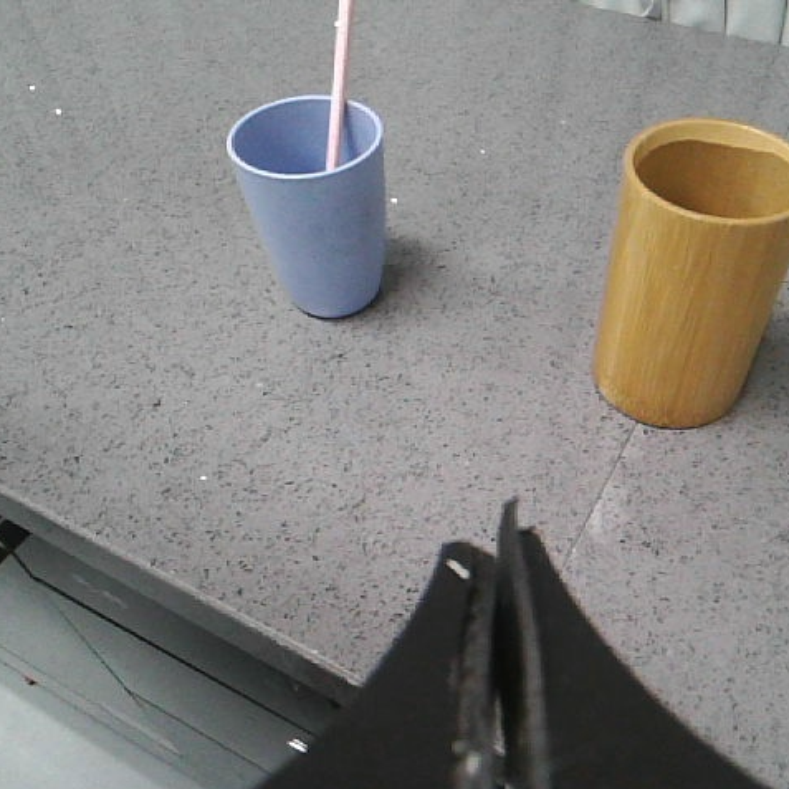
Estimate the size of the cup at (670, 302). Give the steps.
Real size ~ 14.9 cm
Opposite edges: (629, 414), (739, 122)
Size in pixels = sqrt((739 - 629)**2 + (414 - 122)**2) = 312 px
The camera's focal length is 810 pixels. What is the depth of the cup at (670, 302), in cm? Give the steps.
Depth = focal length * real size / size in pixels = 810 * 14.9 / 312 = 38.7 cm
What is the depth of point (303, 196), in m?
0.40
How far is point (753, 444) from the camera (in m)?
0.41
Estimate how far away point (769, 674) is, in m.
0.34
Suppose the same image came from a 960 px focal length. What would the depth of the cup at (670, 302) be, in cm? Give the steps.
Depth = focal length * real size / size in pixels = 960 * 14.9 / 312 = 45.8 cm
